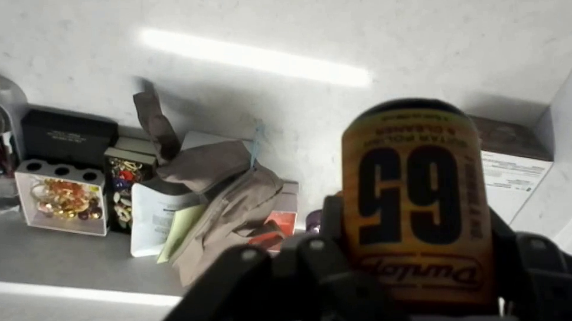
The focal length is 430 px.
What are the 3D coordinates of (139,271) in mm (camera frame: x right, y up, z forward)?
(-213, -164, 648)

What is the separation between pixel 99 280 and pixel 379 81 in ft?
1.563

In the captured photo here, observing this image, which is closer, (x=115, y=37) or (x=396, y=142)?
(x=396, y=142)

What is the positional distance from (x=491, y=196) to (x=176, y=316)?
600 mm

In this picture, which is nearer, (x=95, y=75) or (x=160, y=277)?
(x=95, y=75)

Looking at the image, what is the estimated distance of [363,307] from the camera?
89mm

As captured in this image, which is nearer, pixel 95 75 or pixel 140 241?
pixel 95 75

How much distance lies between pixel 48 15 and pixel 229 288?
0.531 meters

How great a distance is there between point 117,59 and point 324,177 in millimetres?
332

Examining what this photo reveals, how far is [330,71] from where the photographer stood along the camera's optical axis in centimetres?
56.1

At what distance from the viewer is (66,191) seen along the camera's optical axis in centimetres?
62.4

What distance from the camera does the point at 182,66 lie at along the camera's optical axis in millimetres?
562

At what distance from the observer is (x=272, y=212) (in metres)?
0.639

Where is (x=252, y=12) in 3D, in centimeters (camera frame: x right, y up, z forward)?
(-3.8, 17.3, 51.4)

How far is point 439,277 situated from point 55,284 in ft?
2.057

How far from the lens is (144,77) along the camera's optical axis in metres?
0.574

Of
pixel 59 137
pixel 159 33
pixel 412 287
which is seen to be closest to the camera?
pixel 412 287

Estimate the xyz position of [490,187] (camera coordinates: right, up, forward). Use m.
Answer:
(0.289, -0.037, 0.591)

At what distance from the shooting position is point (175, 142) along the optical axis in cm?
63.7

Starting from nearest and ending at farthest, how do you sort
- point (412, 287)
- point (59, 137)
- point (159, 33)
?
1. point (412, 287)
2. point (159, 33)
3. point (59, 137)

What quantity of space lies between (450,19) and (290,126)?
9.85 inches

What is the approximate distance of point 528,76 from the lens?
0.553 m

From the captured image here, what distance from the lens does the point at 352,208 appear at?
137 mm
